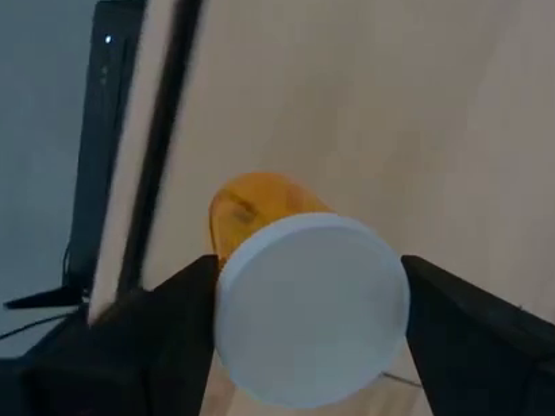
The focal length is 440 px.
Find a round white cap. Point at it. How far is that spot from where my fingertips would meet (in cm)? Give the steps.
Where the fingertips would meet: pixel (316, 280), depth ≈ 11.0 cm
Round white cap: pixel (311, 304), depth ≈ 9.0 cm
Forward = object depth − fingertip depth = 9.0 − 11.0 = -2.0 cm
Right of the fingertips ≈ -0.3 cm
Down from the fingertips ≈ 0.2 cm
Distance = √(forward² + right² + down²) = √((-2.0)² + (-0.3)² + 0.2²) = 2.0 cm
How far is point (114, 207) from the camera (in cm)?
25.0
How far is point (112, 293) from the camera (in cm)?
26.3
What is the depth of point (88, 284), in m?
0.64
